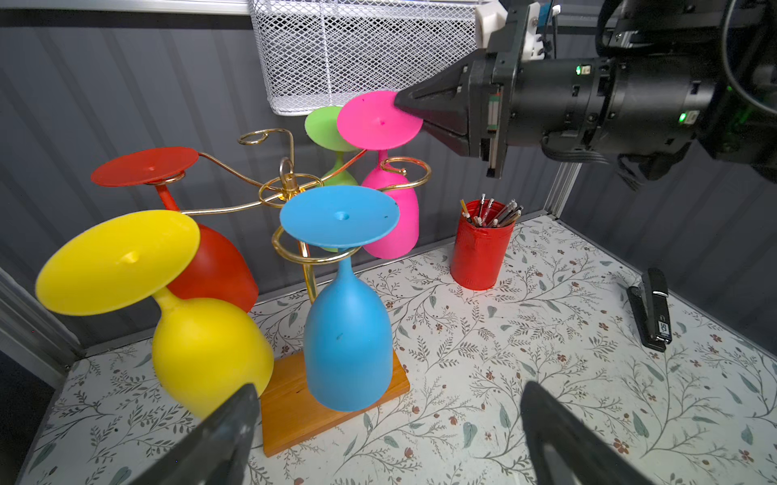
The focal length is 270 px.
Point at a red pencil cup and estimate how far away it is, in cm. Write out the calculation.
Position in the image: (481, 245)
Edges: (454, 248), (503, 258)
Size in pixels = √((503 - 454)² + (258 - 248)²) = 50 px
Real size ≈ 9.8 cm
Depth = focal length · real size / size in pixels = 270 · 9.8 / 50 = 52.9 cm
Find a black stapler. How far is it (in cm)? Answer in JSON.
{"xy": [654, 325], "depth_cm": 48.6}
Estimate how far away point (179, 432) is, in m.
0.384
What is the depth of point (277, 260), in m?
0.579
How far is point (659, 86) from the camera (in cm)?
16.0
